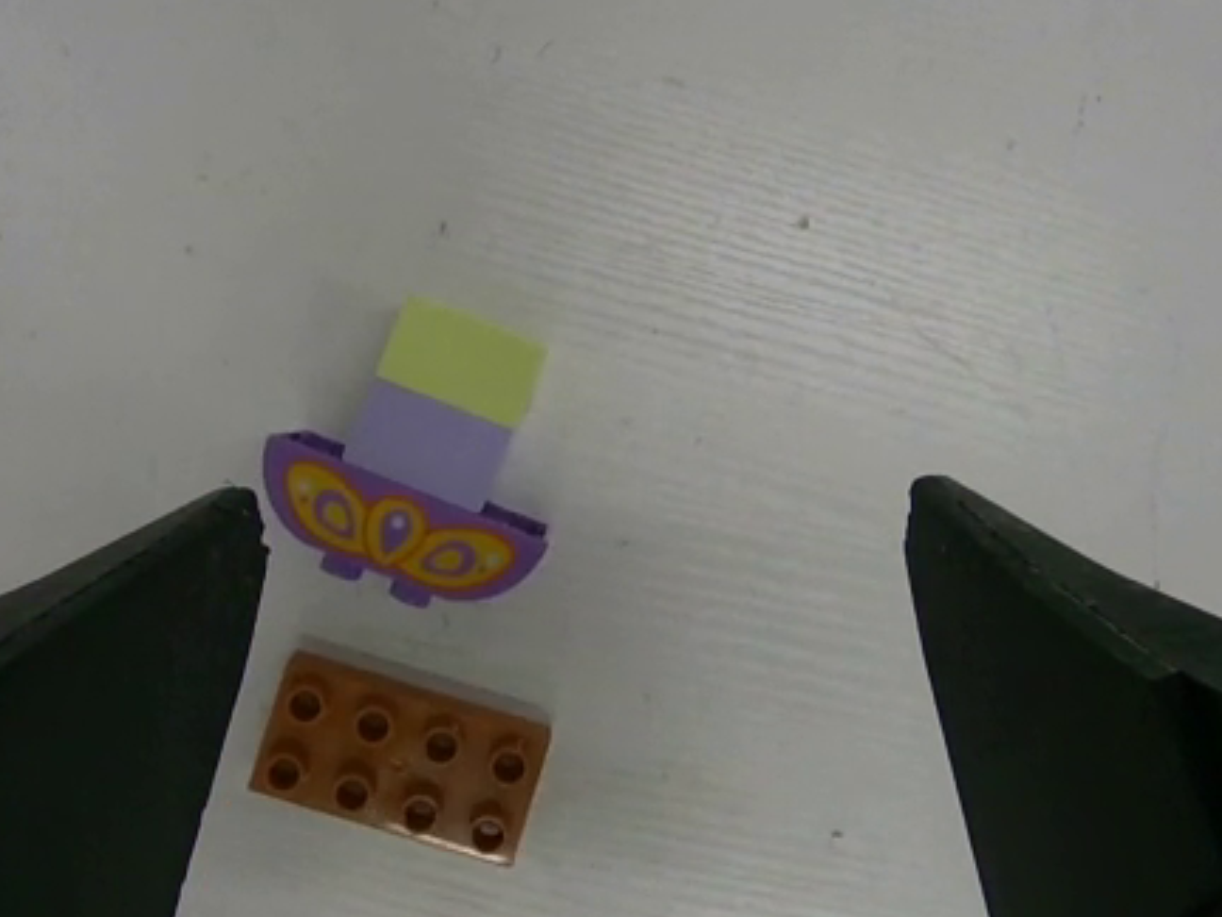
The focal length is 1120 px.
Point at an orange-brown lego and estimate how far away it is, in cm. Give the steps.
Position in the image: (363, 748)
Opposite edges: (271, 718), (530, 797)
Size in pixels = sqrt((530 - 271)**2 + (797 - 718)**2) = 271 px
Real size ~ 6.2 cm
Distance from the camera = focal length * real size / size in pixels = 1120 * 6.2 / 271 = 25.6 cm
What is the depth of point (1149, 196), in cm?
27.7
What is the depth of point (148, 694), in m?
0.112
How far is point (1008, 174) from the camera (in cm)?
27.5
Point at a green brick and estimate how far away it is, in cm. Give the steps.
Position in the image: (451, 355)
Opposite edges: (393, 334), (533, 389)
Size in pixels = sqrt((533 - 393)**2 + (389 - 334)**2) = 150 px
Real size ~ 3.2 cm
Distance from the camera = focal length * real size / size in pixels = 1120 * 3.2 / 150 = 23.9 cm
